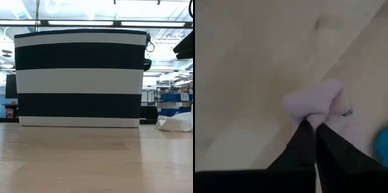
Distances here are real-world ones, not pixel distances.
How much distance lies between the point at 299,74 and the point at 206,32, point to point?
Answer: Going straight from the point at 299,74 to the point at 206,32 covers 9.1 centimetres.
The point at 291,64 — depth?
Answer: The camera is separated from the point at 291,64 by 18.0 centimetres.
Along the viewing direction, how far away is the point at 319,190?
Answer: The point at 319,190 is at a depth of 19.7 centimetres.
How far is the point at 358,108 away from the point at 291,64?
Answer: Between the point at 358,108 and the point at 291,64, the distance is 8.6 centimetres.
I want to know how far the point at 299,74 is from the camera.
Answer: Seen from the camera, the point at 299,74 lies at a depth of 18.2 centimetres.
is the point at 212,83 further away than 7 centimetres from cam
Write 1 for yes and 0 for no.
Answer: 1
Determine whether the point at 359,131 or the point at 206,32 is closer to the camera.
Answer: Checking the point at 359,131 against the point at 206,32, the one with less depth is the point at 206,32.
